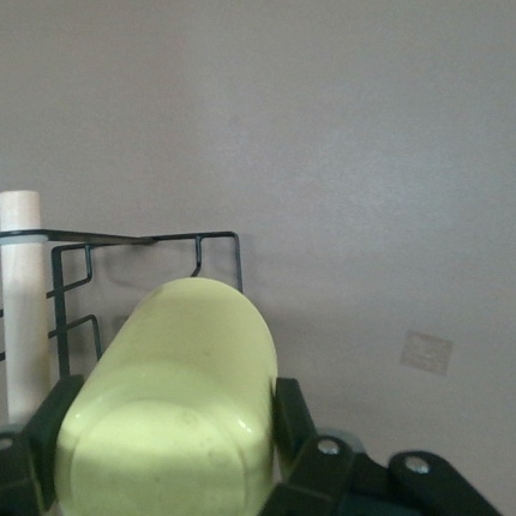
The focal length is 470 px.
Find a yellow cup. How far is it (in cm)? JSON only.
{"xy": [166, 435], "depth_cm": 11.3}
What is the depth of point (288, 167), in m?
0.319
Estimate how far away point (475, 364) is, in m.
0.300
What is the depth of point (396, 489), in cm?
10.2
